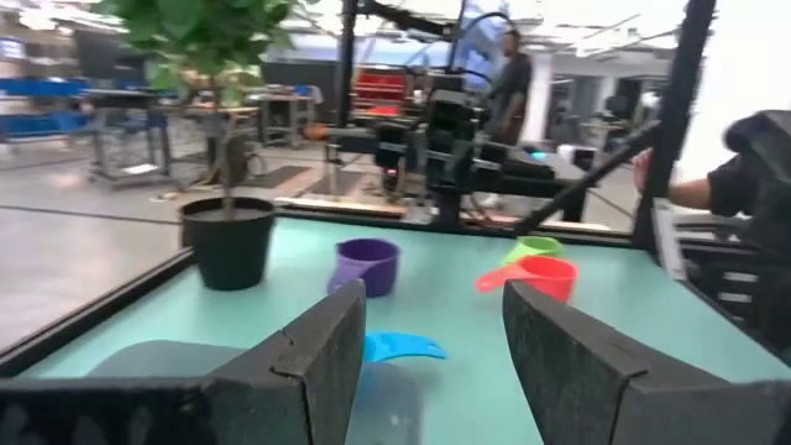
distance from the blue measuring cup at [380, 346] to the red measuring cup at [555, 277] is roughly 29.4 centimeters
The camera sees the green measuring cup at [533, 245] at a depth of 65.8 centimeters.
